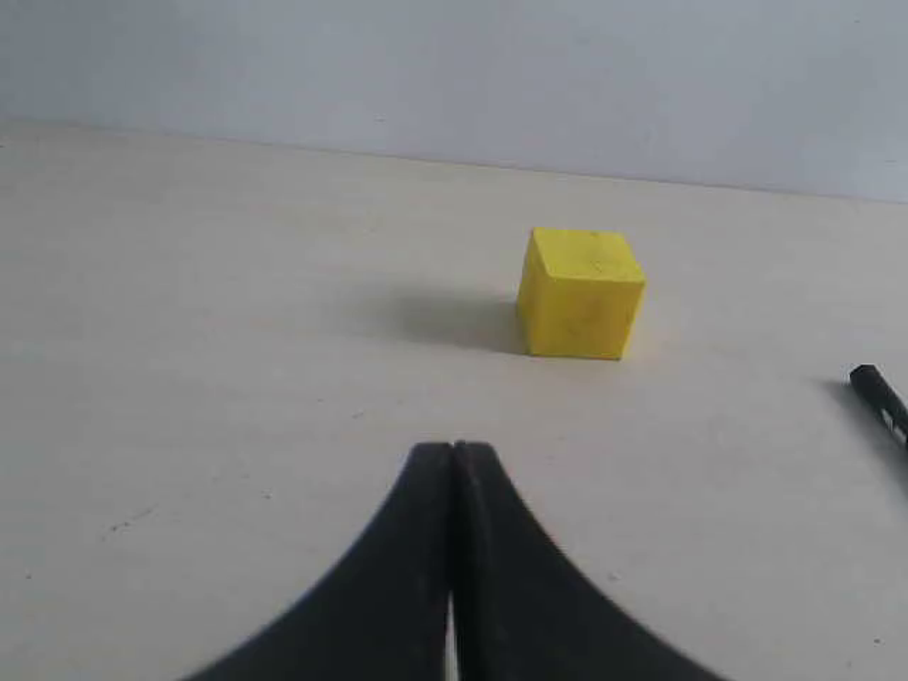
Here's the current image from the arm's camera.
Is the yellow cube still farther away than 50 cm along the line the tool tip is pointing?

no

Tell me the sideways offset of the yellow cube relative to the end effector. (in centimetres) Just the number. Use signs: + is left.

-7.3

